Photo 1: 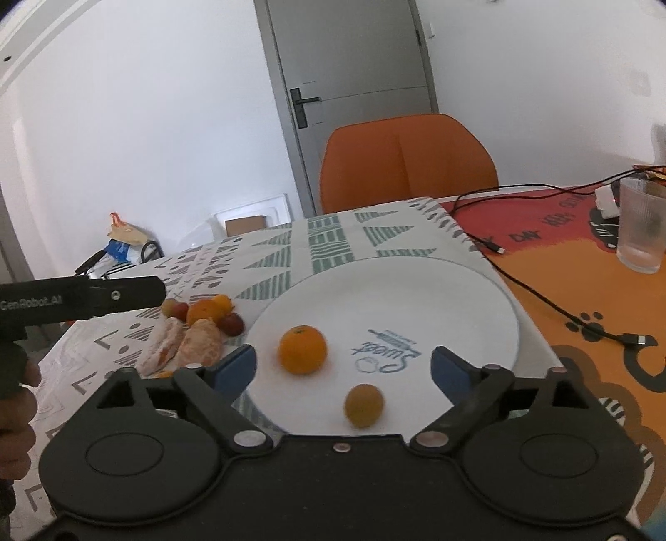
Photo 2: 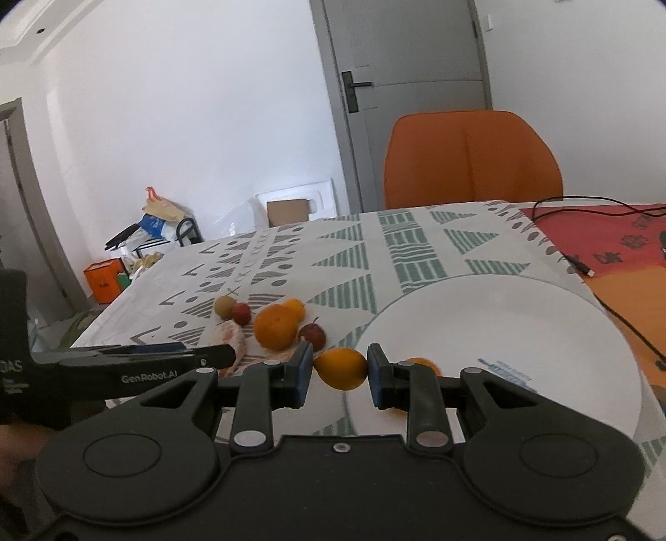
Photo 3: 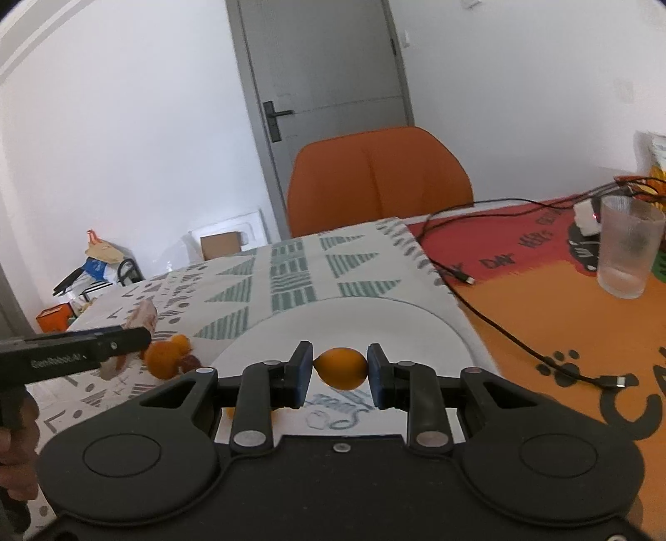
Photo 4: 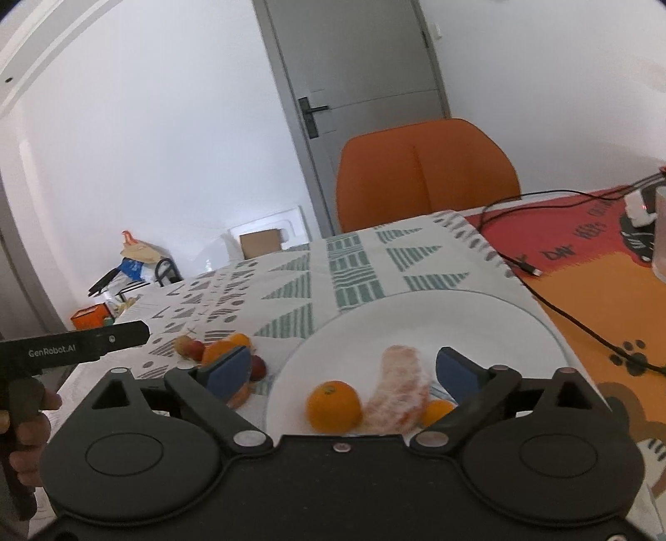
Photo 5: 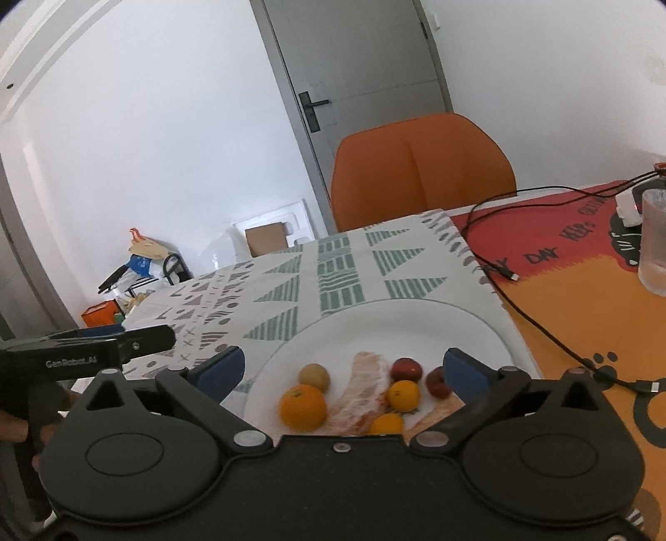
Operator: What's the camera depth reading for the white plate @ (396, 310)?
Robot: 29 cm.
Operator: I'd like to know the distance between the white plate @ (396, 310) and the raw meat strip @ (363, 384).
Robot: 8 cm.
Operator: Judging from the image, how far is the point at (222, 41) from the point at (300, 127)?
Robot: 73 cm.
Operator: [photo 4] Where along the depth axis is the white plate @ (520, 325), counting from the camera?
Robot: 21 cm.
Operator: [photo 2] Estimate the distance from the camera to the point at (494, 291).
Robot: 25 cm.
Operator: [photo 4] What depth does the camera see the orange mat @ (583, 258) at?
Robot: 31 cm.
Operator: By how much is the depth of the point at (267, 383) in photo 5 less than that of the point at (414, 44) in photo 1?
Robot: 112 cm.
